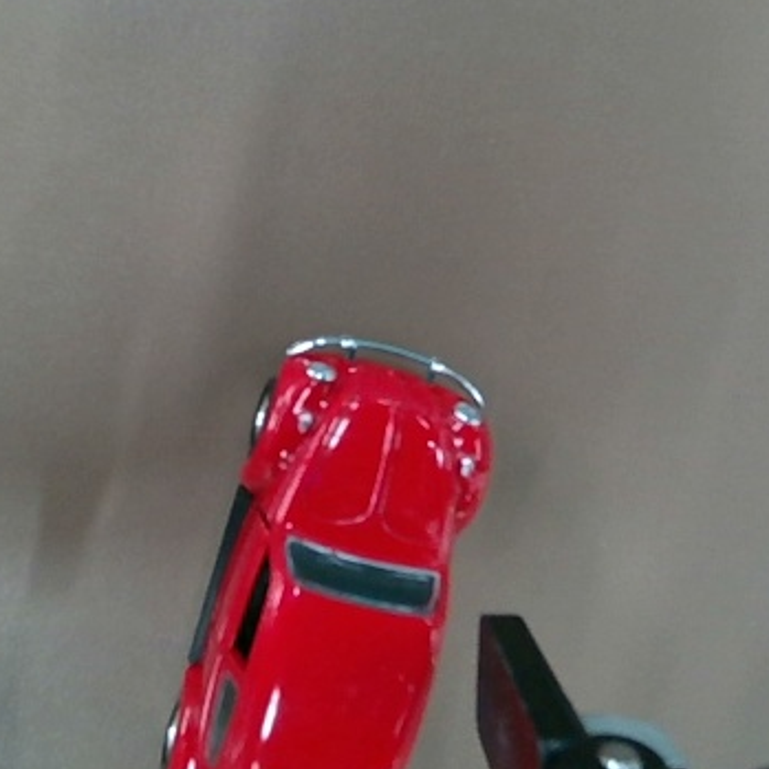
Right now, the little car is 2.7 cm from the gripper tips.
